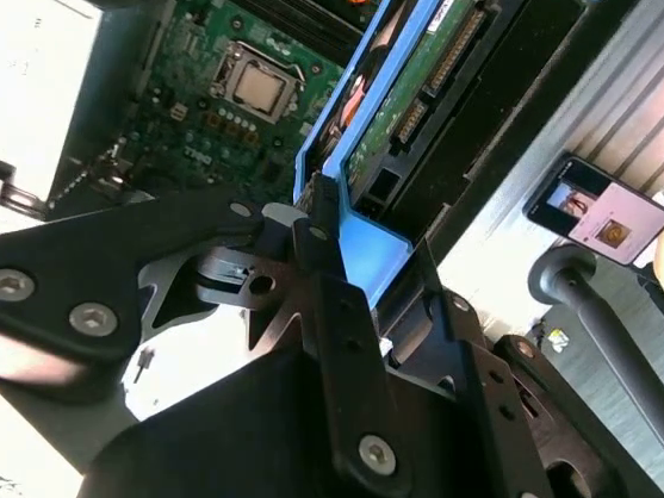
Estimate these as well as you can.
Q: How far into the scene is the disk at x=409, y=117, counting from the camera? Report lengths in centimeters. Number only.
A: 12.9
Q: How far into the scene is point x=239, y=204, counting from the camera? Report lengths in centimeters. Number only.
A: 11.1
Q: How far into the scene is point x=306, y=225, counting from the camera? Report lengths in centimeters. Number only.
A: 11.6
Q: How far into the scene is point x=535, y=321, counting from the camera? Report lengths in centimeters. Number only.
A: 59.4
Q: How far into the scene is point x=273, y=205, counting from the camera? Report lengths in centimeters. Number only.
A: 13.0
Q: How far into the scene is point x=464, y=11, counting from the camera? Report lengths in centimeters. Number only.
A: 11.8
